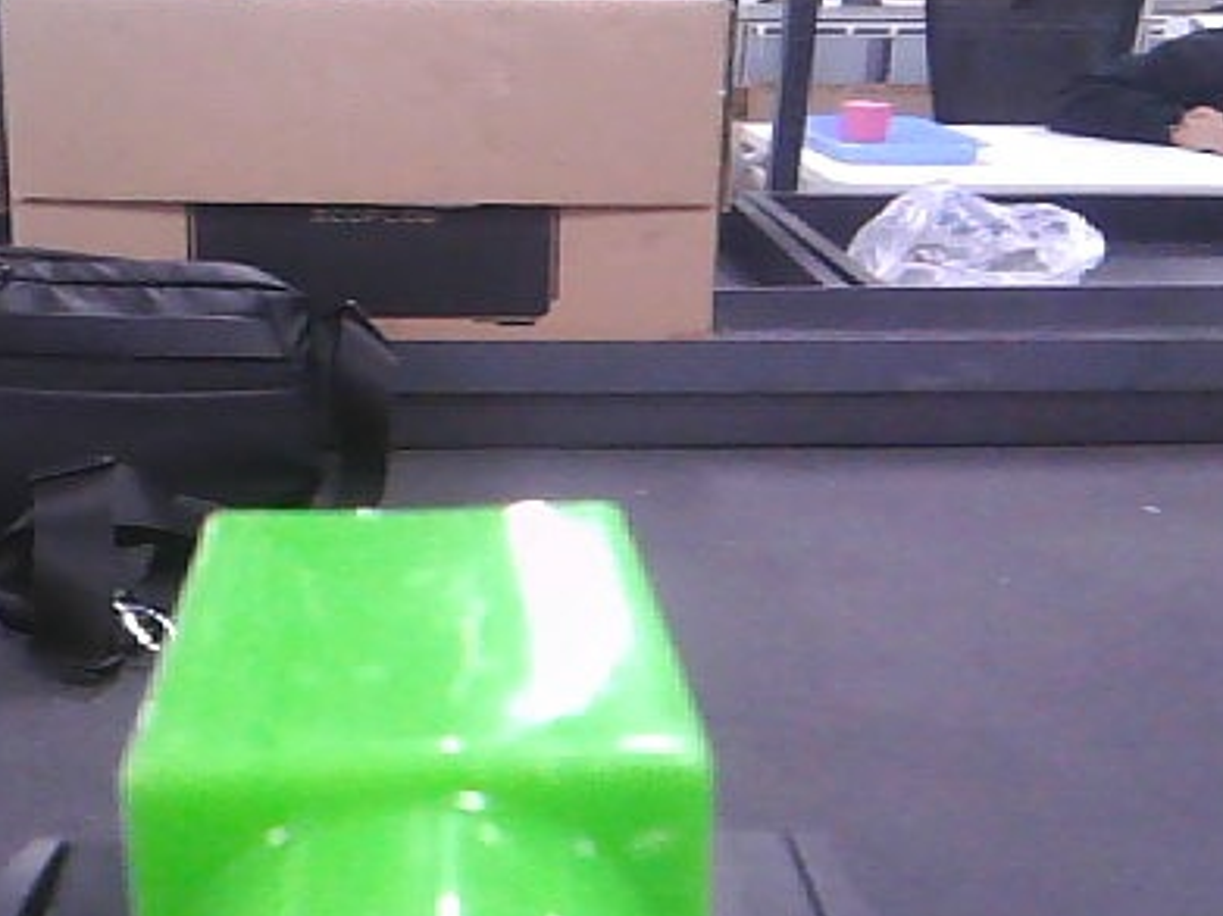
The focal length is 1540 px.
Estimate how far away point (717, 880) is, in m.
0.098
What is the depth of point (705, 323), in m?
1.014
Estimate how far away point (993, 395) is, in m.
1.016
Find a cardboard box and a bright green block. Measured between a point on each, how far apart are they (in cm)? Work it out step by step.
Cardboard box: pixel (480, 145), depth ≈ 96.4 cm
Bright green block: pixel (417, 776), depth ≈ 8.4 cm
Difference in the image plane ≈ 24.0 cm
Depth difference = 96.4 − 8.4 = 88.0 cm
Total distance = √(difference in the image plane² + depth difference²) = √(24.0² + 88.0²) = 91.2 cm
